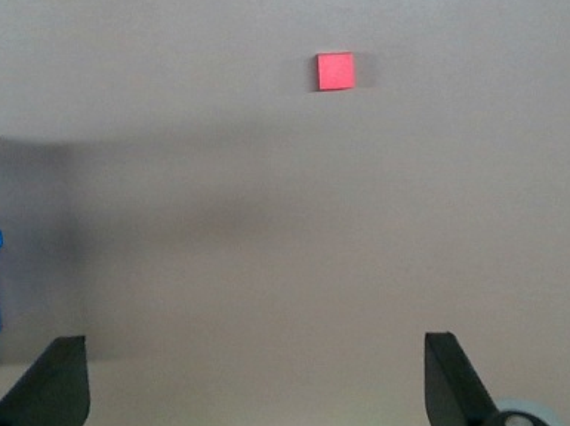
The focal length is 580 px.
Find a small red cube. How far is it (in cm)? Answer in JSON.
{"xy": [336, 67], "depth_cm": 58.1}
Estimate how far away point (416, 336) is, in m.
0.671
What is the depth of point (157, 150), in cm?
63.1
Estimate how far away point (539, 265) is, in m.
0.654
